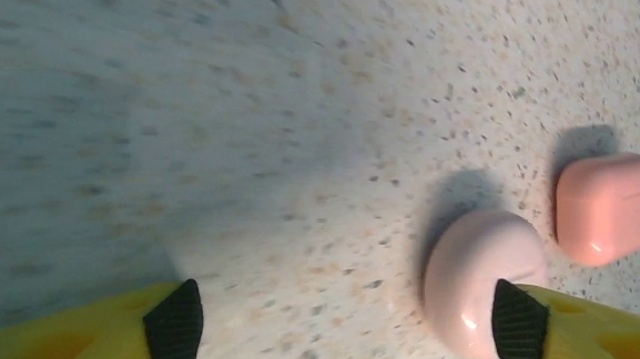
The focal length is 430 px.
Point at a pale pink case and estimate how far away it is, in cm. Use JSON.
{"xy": [606, 194], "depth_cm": 16.6}
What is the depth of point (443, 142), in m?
0.145
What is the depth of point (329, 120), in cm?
12.1
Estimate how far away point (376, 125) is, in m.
0.130
